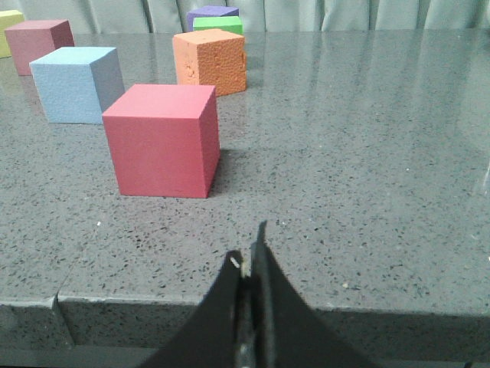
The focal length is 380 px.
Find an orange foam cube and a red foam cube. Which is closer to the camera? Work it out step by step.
Orange foam cube: at (210, 57), depth ≈ 40.2 cm
Red foam cube: at (161, 126), depth ≈ 23.3 cm
Compare the depths: 23.3 < 40.2
Answer: red foam cube
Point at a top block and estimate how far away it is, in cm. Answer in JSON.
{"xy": [12, 17], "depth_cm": 58.5}
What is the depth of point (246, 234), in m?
0.226
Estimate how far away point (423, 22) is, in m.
0.700
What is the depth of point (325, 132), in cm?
34.1
